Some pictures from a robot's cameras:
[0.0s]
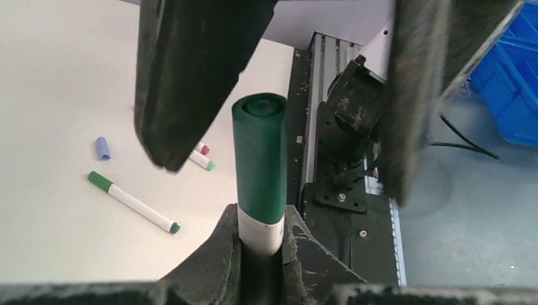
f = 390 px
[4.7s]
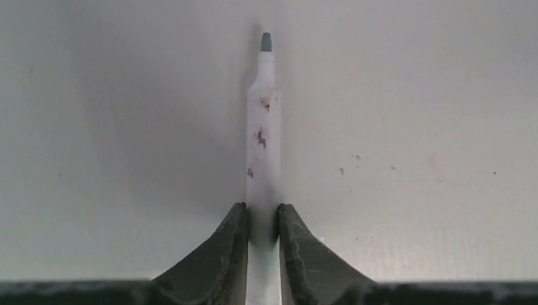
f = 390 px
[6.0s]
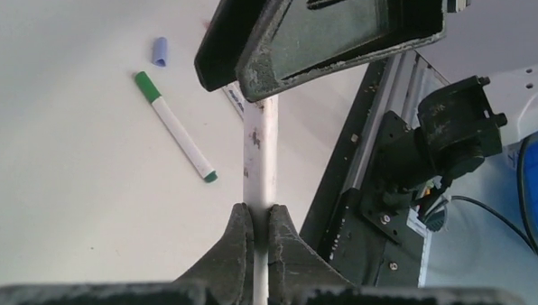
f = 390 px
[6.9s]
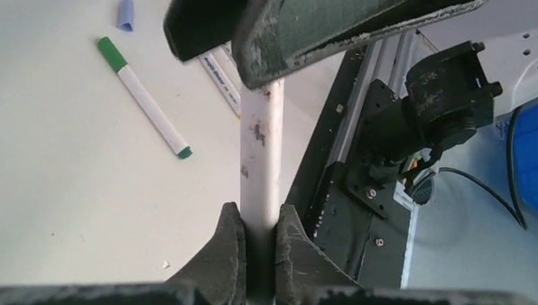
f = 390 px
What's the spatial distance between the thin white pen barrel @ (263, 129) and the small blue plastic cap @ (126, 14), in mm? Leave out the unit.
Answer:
306
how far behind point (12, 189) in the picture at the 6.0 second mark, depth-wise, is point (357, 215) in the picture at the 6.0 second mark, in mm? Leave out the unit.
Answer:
164
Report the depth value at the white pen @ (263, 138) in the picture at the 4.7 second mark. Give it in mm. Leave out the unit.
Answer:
143
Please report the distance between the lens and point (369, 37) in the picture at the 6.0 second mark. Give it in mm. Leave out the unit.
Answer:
146
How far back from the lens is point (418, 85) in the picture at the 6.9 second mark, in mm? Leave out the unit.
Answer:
392
